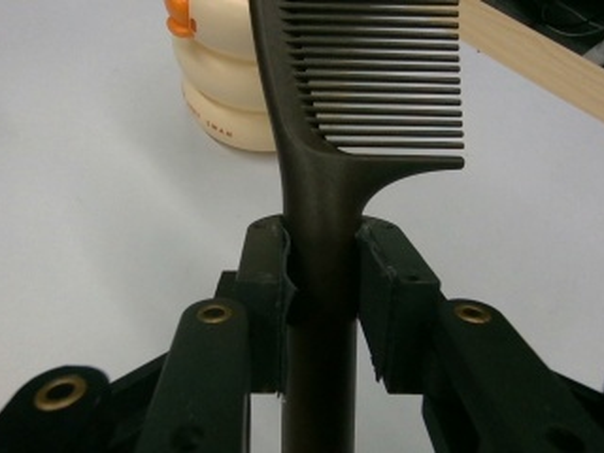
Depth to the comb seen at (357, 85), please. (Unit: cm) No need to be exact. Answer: Roughly 10 cm
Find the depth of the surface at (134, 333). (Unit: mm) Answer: Roughly 191 mm
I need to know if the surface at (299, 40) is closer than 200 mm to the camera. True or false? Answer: True
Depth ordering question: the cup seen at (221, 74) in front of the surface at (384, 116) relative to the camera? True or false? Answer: False
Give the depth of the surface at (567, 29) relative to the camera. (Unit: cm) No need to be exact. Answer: Roughly 145 cm
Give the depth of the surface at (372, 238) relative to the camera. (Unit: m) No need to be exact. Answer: Roughly 0.09 m
